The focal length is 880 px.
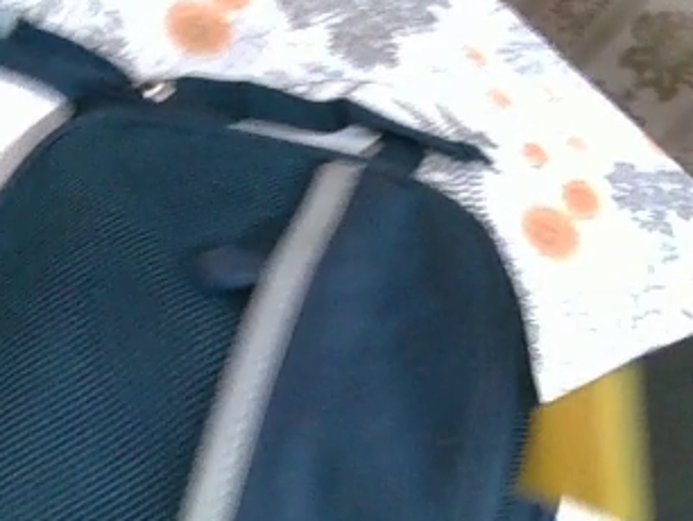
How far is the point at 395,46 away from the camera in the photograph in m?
0.57

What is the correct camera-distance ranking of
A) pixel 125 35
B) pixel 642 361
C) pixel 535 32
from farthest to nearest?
pixel 535 32, pixel 125 35, pixel 642 361

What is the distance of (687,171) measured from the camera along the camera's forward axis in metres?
0.63

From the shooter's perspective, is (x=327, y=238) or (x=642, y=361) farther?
(x=327, y=238)

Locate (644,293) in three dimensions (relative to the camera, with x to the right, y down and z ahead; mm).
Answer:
(175, 20, 548)

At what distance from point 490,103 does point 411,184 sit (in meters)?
0.33

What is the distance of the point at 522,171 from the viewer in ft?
1.82

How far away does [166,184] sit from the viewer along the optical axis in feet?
0.83

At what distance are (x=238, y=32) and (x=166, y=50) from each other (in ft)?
0.16

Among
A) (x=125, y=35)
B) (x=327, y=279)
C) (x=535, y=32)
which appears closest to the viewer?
(x=327, y=279)

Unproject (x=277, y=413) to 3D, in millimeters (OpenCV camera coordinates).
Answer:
(-17, 36, 207)

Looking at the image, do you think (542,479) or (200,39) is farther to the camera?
(200,39)

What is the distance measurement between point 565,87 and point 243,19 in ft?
0.73

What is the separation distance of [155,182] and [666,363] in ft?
0.47

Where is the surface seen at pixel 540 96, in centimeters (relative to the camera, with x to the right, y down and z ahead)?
(12.4, -10.6, 59.8)

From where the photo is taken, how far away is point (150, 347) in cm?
23.0

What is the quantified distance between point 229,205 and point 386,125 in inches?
11.22

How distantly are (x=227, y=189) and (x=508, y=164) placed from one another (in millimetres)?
334

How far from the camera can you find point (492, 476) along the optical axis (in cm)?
22.8

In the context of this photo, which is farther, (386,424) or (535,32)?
(535,32)

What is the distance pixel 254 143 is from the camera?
264 mm

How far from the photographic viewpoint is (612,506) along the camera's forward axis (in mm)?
188

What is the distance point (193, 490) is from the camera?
8.25 inches
